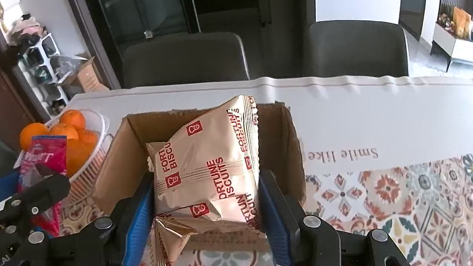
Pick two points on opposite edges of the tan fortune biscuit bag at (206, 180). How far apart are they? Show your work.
True span ~ 4.6 cm
Edges: (154, 183), (257, 178)
Apparent span = sqrt((257 - 154)**2 + (183 - 178)**2) = 103 px
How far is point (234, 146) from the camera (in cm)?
10.0
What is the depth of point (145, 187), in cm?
10.3
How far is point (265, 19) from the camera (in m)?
1.514
